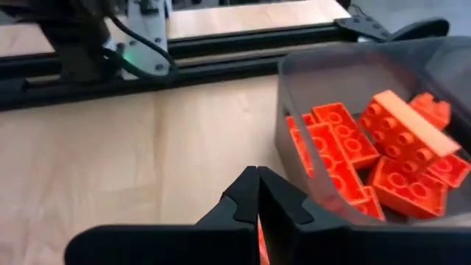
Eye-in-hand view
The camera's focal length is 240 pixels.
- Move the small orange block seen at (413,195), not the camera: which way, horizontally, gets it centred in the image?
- left
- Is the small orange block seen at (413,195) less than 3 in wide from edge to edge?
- yes
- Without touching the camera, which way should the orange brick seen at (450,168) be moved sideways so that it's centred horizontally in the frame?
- left
